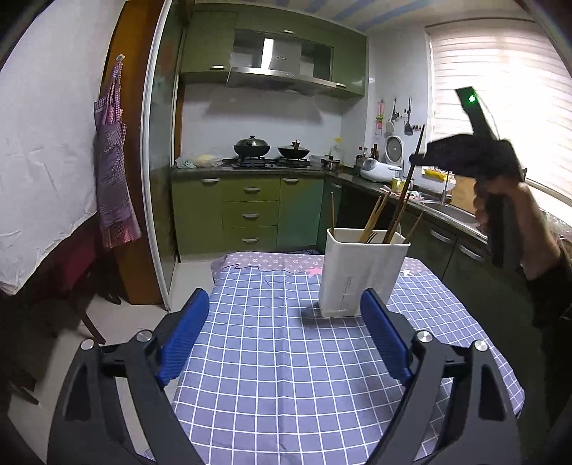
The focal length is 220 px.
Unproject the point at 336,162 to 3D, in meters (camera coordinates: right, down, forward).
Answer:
(0.506, -0.699, 2.013)

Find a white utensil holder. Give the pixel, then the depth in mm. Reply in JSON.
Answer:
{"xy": [360, 274], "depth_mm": 347}

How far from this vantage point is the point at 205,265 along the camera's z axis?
1817 mm

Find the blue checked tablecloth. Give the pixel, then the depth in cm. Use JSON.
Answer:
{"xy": [286, 375], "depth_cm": 27.0}

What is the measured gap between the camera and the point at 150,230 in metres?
1.036

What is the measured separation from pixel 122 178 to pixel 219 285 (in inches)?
33.73

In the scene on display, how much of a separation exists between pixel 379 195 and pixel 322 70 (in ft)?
4.988

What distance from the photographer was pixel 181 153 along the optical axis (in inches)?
70.94

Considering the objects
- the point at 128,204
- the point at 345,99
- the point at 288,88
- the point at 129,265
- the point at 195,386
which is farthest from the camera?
the point at 345,99

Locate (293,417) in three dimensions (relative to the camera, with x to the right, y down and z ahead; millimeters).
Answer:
(12, 230, 205)

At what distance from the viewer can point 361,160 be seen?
6.123 ft

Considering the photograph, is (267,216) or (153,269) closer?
(153,269)

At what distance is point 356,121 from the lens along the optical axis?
2.018 m

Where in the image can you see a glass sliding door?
[156,178]

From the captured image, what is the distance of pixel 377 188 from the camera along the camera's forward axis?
133.8cm

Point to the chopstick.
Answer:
(406,186)

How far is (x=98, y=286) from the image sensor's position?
1.211 metres

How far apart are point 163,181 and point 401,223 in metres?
1.551

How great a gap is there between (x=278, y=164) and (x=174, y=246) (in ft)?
3.776

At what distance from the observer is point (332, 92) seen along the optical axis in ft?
6.251

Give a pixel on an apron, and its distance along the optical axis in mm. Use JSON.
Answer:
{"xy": [114, 178], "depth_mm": 822}

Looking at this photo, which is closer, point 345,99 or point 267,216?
point 267,216
